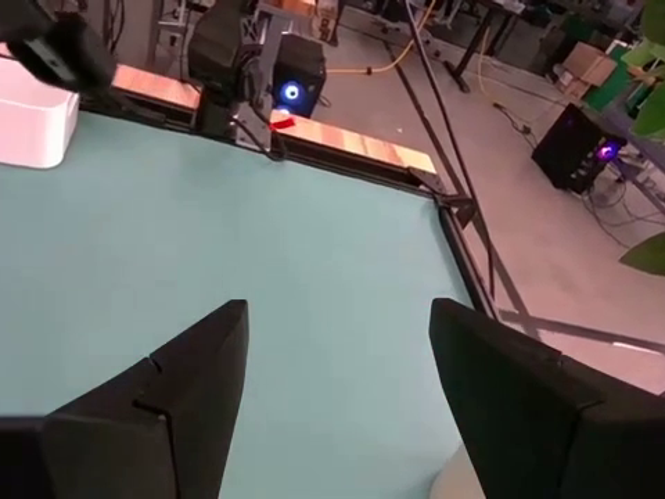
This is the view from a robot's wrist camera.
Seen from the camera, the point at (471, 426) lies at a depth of 3.5 inches.
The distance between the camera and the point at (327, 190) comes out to 25.2 inches.
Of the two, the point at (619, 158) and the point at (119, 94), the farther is the point at (619, 158).
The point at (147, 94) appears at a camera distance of 25.1 inches.
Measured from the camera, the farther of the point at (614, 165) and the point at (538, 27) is the point at (538, 27).
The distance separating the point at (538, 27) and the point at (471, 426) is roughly 217.6 inches.
